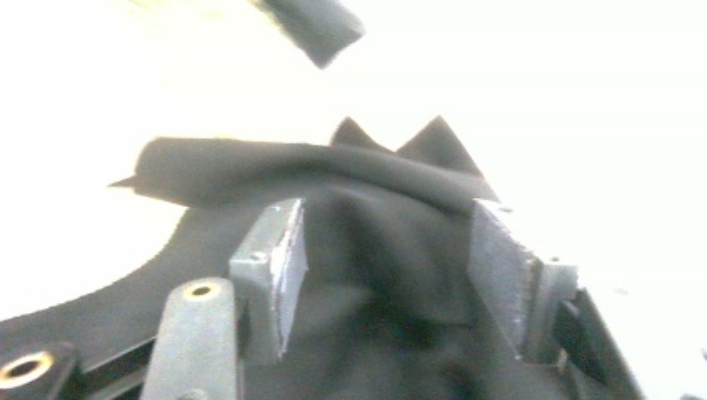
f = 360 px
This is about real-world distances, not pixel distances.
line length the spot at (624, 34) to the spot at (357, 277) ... 36.0 cm
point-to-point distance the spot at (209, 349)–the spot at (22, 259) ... 24.2 cm
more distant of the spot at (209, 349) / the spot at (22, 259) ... the spot at (22, 259)
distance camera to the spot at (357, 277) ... 19.1 cm
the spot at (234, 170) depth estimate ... 20.9 cm
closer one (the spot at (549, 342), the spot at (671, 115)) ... the spot at (549, 342)
